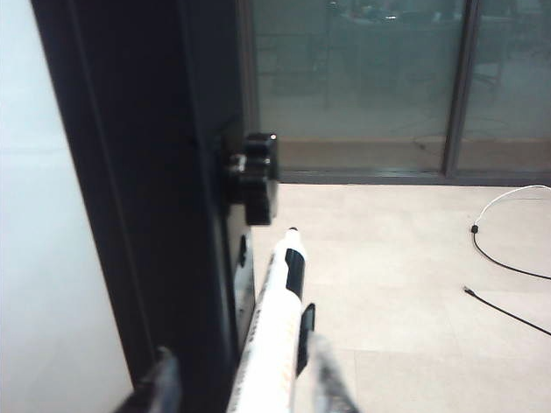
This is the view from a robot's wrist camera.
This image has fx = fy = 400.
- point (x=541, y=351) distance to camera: 1125 mm
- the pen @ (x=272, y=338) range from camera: 112 mm
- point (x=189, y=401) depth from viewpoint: 115 mm
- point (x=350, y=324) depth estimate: 1261 mm
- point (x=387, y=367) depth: 1106 mm
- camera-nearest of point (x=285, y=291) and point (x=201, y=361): point (x=201, y=361)
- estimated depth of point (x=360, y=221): 1833 mm
